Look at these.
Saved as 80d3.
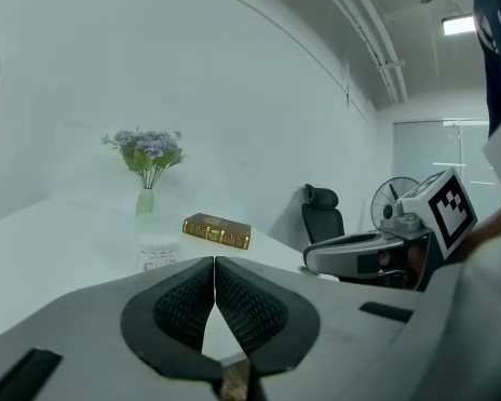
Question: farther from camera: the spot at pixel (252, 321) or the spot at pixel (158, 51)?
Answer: The spot at pixel (158, 51), I'd say.

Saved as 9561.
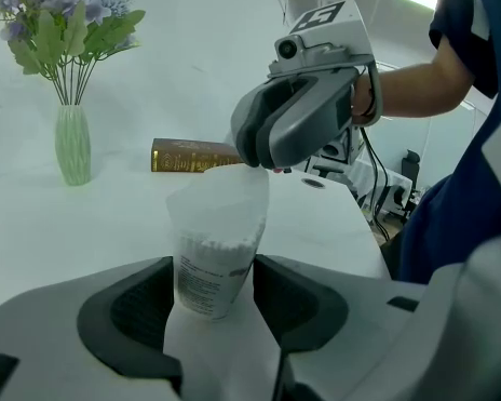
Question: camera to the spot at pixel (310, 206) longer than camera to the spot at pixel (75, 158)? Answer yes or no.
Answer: Yes

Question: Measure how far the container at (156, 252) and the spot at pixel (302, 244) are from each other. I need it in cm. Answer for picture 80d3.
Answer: Estimated: 136.3 cm.

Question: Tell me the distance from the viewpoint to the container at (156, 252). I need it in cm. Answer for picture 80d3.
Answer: Depth: 24.4 cm.

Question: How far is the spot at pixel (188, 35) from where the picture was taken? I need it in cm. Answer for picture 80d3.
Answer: 53.4 cm, roughly.

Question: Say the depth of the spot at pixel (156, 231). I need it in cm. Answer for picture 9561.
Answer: Depth: 16.3 cm.

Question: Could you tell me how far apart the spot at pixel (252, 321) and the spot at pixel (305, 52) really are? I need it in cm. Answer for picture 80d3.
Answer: About 175.4 cm apart.

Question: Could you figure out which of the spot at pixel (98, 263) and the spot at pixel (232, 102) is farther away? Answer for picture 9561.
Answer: The spot at pixel (232, 102) is further away.

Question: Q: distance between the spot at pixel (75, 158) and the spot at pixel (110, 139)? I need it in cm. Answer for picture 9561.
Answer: Looks like 22.9 cm.

